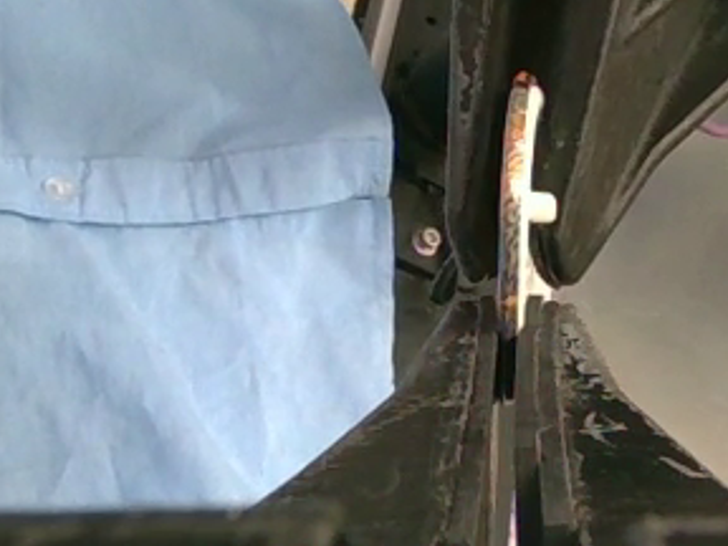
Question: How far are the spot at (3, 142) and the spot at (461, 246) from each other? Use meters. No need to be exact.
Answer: 0.34

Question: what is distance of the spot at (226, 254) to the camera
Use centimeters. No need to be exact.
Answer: 48

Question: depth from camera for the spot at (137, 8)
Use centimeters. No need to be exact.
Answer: 51

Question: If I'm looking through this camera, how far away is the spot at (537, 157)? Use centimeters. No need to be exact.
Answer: 14

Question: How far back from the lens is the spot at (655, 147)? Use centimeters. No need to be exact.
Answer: 16

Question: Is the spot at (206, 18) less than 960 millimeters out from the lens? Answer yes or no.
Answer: yes

